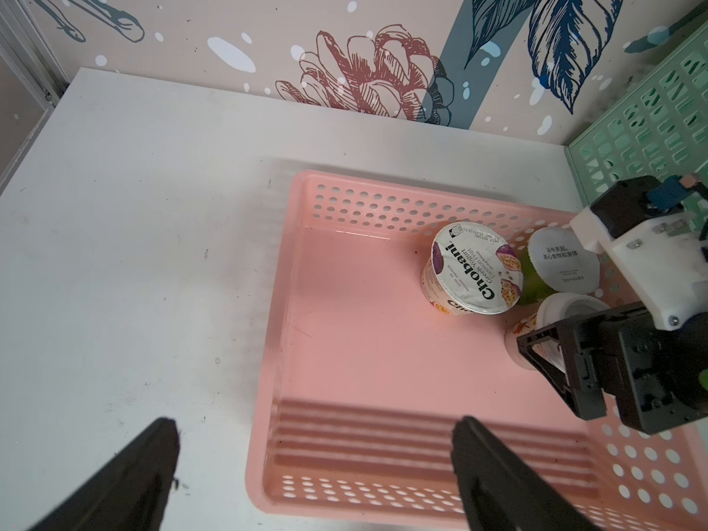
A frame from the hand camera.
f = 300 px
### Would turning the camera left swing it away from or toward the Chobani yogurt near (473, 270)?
away from

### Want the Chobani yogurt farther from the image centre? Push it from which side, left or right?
left

